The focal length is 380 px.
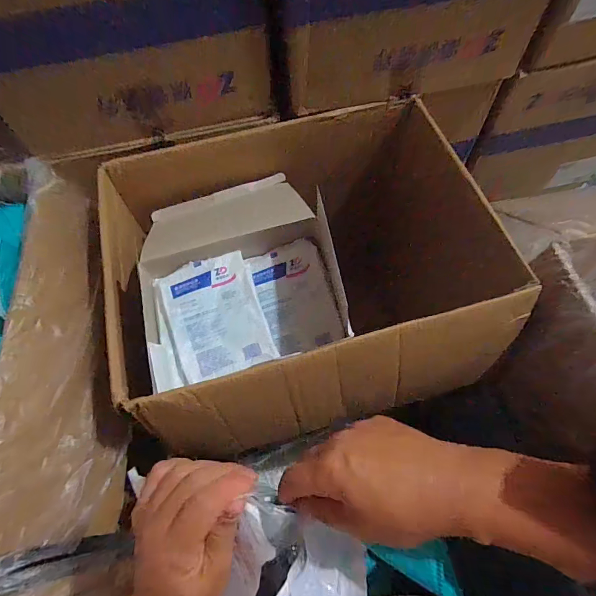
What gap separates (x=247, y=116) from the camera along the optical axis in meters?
0.64

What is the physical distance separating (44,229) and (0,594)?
0.45m

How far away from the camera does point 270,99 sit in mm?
630

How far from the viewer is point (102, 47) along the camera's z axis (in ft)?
1.78

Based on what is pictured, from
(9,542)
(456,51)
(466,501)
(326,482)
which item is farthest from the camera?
(456,51)

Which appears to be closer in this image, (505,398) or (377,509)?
(377,509)

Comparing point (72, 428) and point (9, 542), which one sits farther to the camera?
point (72, 428)

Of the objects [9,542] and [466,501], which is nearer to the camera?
[466,501]

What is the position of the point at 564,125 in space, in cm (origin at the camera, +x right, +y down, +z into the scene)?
(61.7, -40.1, 87.2)

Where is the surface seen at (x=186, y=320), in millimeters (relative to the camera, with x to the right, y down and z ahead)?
(-155, 31, 522)

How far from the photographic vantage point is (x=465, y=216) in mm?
599

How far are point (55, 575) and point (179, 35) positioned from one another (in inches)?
27.93

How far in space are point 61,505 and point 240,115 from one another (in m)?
0.62

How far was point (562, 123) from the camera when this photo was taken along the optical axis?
86.9cm

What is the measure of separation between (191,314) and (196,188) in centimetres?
30.3

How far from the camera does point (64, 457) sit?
468 millimetres

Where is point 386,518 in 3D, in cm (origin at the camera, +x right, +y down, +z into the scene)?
(5.0, 12.5, 21.2)

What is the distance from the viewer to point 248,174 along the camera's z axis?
0.72 m

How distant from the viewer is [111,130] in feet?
1.98

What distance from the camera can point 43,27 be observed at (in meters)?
0.50

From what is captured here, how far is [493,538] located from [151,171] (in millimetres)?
680

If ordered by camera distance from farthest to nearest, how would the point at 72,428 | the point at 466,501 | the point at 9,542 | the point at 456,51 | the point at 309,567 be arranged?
the point at 456,51, the point at 72,428, the point at 9,542, the point at 309,567, the point at 466,501

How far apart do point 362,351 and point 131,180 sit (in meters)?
0.49
